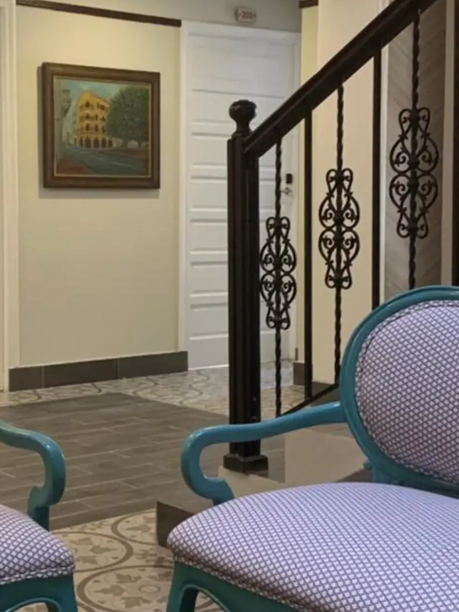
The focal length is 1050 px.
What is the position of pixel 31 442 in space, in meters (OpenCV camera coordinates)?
(-0.44, 0.31, 2.33)

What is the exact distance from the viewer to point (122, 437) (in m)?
5.35

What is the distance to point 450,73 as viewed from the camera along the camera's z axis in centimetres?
583

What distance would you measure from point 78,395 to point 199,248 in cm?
150

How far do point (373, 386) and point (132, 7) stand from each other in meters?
4.87

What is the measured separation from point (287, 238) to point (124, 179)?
3.40 meters

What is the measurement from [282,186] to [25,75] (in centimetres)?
185

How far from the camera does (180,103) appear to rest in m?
7.11

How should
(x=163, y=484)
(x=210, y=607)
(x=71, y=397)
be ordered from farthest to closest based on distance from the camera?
1. (x=71, y=397)
2. (x=163, y=484)
3. (x=210, y=607)

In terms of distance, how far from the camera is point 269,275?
3646 millimetres

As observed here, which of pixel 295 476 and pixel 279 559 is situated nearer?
pixel 279 559

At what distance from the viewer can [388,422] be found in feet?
8.21

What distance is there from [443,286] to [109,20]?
4.51 meters

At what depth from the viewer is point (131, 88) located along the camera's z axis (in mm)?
6854

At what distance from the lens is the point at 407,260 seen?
6050mm

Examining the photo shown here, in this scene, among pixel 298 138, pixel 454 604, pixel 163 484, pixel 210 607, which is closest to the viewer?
pixel 454 604

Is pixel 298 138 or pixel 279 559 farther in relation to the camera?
pixel 298 138

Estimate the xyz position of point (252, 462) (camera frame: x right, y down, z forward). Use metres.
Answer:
(0.07, 0.53, 3.58)

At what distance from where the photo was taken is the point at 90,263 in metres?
6.79

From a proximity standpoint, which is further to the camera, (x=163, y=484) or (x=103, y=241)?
(x=103, y=241)

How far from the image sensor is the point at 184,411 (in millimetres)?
6022

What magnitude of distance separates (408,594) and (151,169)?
542 cm

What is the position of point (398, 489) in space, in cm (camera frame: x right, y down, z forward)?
(37, 41, 241)
